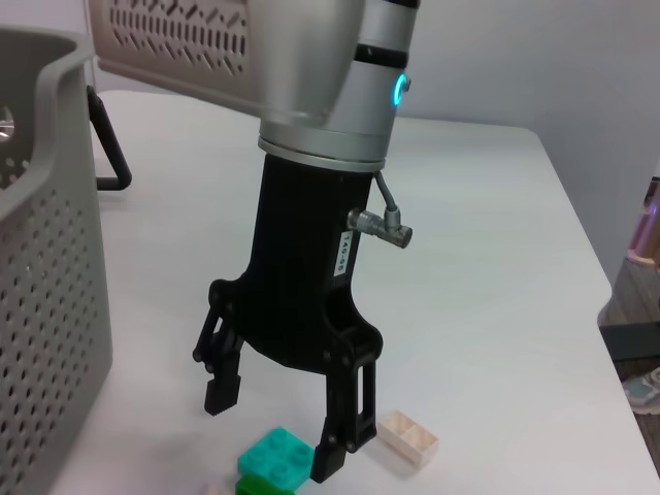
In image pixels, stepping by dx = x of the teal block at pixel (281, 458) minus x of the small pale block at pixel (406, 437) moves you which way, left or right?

left

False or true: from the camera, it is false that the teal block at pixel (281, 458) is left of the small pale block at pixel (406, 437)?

false

